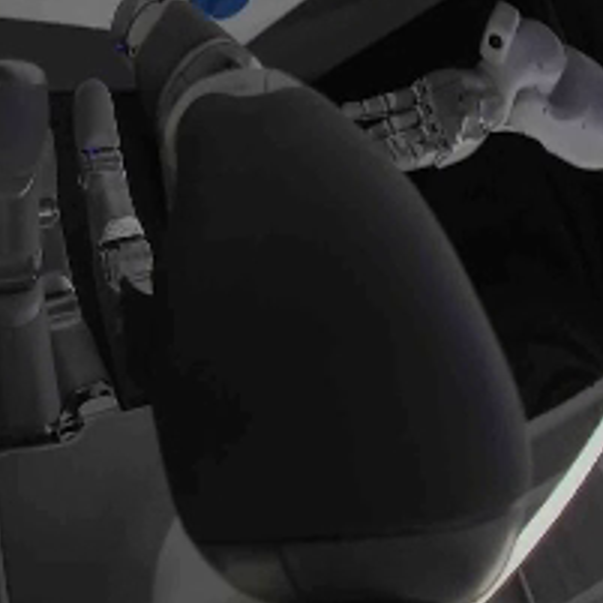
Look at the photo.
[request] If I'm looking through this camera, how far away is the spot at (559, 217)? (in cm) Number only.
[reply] 123.7
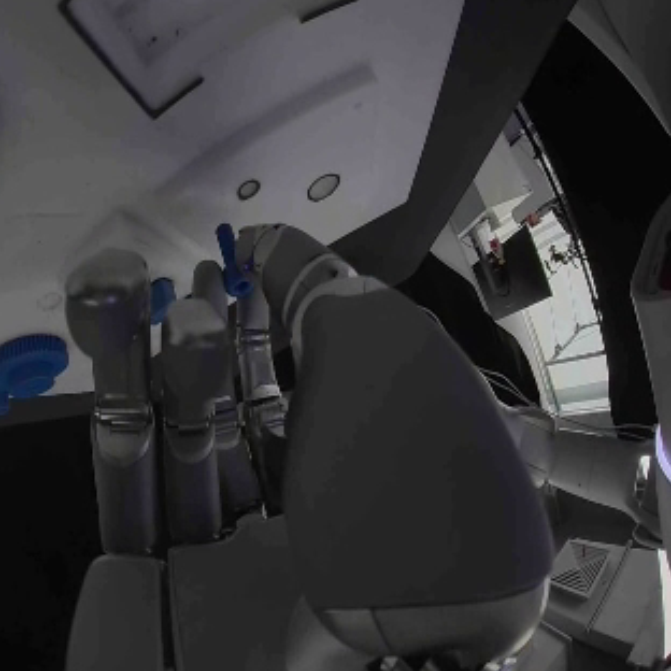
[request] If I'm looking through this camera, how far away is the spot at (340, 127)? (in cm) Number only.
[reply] 13.4
